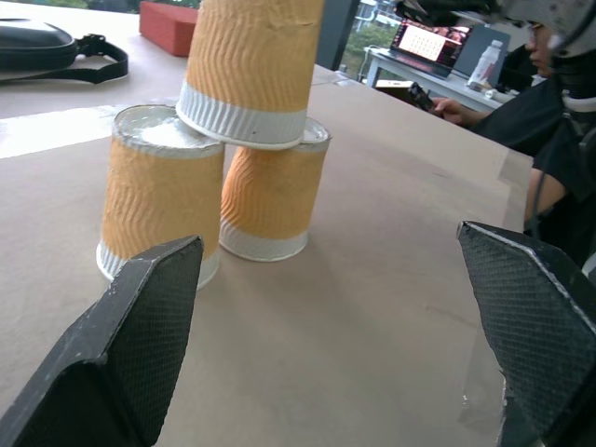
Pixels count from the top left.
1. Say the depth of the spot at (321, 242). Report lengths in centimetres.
28.1
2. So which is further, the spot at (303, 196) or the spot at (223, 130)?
spot at (303, 196)
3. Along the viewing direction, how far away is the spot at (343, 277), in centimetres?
25.3
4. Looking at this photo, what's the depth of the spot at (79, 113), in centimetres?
34.6
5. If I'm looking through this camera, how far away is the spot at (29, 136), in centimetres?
28.7
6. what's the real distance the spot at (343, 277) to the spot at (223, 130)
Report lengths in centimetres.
13.0
